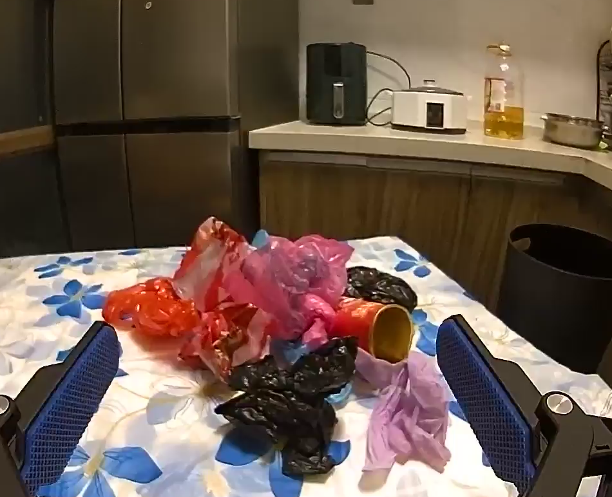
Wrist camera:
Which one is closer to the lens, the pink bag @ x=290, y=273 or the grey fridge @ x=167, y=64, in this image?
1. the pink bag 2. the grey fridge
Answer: 1. the pink bag
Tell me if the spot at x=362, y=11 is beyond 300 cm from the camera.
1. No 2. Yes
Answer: 1. No
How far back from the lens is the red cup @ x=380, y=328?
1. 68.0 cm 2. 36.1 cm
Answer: 2. 36.1 cm
